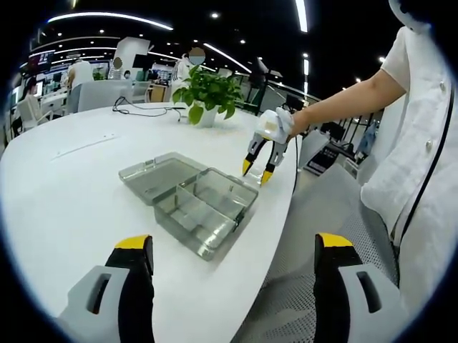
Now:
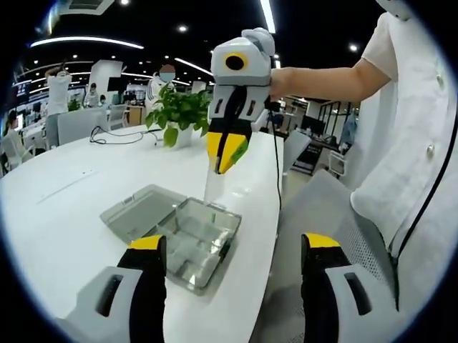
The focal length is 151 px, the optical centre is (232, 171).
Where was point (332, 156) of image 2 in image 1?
[347, 162]
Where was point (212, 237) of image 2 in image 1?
[227, 207]
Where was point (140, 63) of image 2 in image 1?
[168, 44]
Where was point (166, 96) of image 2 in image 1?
[195, 76]
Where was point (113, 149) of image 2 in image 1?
[136, 119]
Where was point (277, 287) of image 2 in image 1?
[280, 267]
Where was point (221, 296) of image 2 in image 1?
[227, 264]
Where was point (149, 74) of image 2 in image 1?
[176, 56]
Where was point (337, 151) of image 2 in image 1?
[352, 159]
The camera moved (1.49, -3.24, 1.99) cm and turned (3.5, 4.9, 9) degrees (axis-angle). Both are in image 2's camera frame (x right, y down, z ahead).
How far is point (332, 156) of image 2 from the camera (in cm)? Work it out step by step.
Same point in image 1: (347, 162)
Lens distortion: too large to triangulate
Depth by eye ≈ 216.6 cm
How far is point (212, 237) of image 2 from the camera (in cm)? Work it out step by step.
Same point in image 1: (227, 207)
Lens distortion: too large to triangulate
Depth by eye ≈ 26.7 cm
